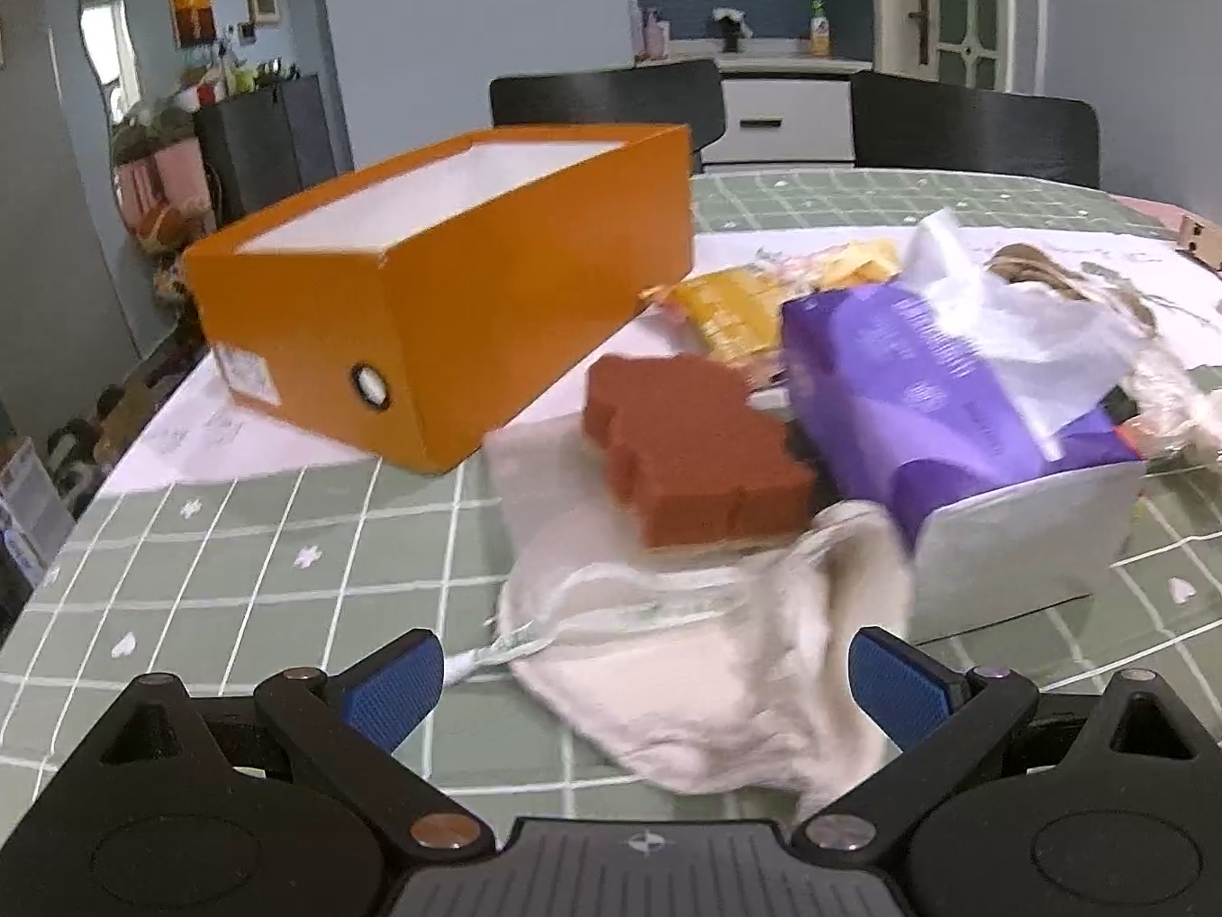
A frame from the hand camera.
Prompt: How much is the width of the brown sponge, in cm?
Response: 7.4 centimeters

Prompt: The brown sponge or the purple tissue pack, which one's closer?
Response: The purple tissue pack

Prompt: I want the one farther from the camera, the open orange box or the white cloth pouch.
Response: The open orange box

